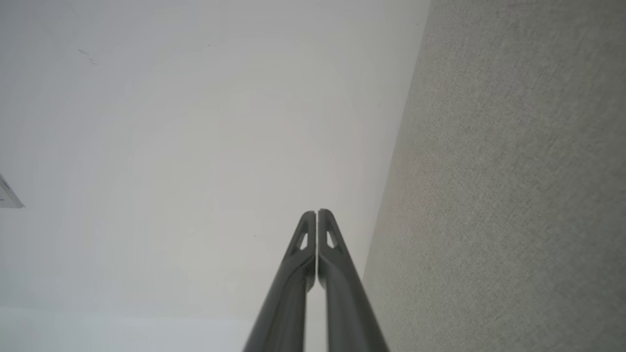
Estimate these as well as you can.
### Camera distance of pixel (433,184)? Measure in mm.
It's roughly 249 mm from the lens.

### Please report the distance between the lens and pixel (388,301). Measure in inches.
Approximately 14.7 in.

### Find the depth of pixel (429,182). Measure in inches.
Pixel (429,182) sits about 10.1 in away.

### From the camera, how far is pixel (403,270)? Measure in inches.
About 12.5 in from the camera.

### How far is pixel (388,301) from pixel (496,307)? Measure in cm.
~23.6 cm

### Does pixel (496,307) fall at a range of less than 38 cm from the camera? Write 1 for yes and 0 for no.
1

